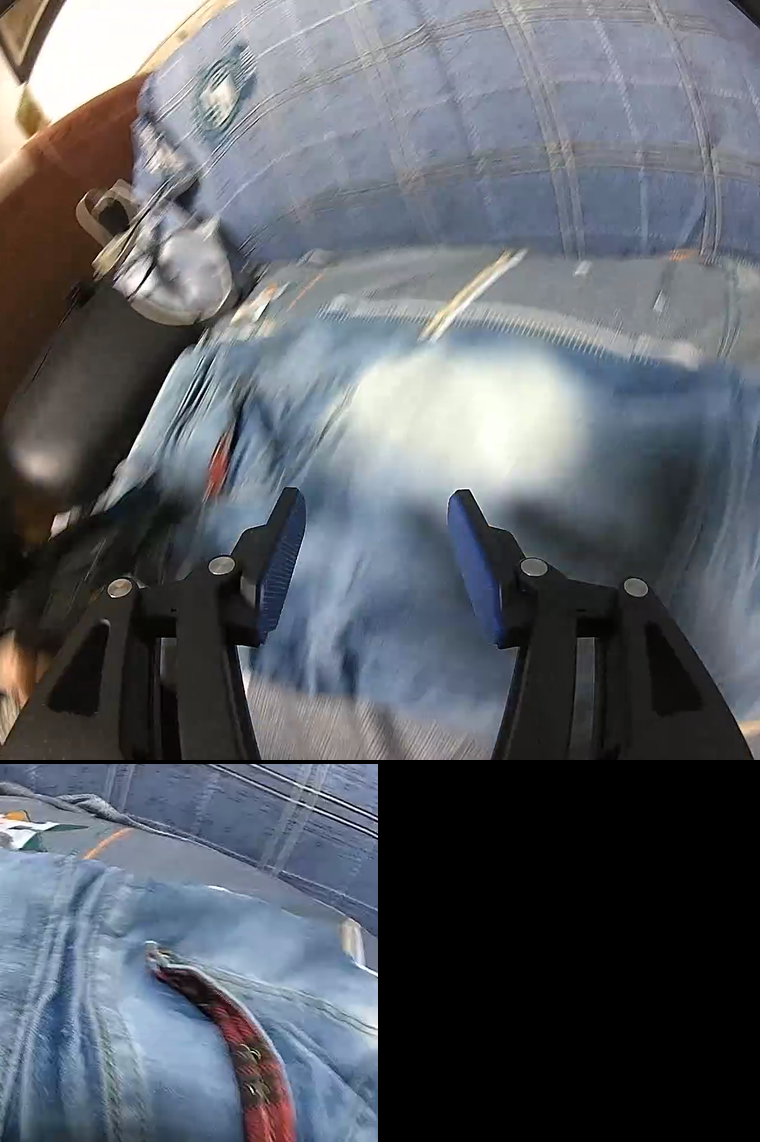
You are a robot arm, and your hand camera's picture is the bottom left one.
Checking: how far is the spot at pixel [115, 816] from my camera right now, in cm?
37.2 cm.
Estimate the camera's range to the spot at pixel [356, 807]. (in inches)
14.4 in.
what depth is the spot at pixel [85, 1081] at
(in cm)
11.8 cm.
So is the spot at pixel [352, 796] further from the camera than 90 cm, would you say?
Nope.
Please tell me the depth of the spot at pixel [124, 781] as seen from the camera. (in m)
0.356 m.
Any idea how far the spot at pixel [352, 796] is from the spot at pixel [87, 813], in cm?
23.3 cm.
